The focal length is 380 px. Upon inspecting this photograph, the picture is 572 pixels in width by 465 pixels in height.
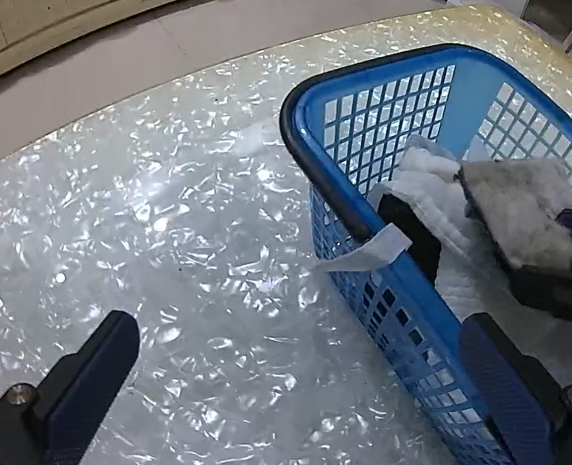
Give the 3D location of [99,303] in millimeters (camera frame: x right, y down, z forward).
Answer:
(-142, 56, 260)

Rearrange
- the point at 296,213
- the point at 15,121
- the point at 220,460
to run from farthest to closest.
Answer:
the point at 15,121, the point at 296,213, the point at 220,460

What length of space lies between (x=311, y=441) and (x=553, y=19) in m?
2.19

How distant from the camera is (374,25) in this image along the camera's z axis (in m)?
0.46

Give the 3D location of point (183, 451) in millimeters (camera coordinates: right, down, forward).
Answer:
(-66, 143, 210)

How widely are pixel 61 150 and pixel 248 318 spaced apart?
0.867 ft

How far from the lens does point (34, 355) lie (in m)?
0.23

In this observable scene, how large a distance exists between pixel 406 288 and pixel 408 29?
0.47m

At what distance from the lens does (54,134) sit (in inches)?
13.76

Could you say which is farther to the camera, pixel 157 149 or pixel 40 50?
pixel 40 50

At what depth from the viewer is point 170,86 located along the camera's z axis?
1.271 ft

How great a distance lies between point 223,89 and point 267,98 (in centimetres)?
5.1

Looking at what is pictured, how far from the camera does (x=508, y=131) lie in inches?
9.06

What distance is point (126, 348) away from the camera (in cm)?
9.7

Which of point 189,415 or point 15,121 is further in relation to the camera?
point 15,121

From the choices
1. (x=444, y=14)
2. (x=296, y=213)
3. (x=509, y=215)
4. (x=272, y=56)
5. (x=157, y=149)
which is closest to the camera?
(x=509, y=215)

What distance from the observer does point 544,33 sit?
1385 mm

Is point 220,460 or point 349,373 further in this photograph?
point 349,373

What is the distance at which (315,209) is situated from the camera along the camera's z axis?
232 mm

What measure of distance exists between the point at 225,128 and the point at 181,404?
0.821 ft

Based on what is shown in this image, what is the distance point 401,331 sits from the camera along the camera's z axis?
17.3 centimetres

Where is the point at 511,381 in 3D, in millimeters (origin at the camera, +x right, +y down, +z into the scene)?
(52, 36, 72)

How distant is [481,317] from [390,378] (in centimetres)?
16.2
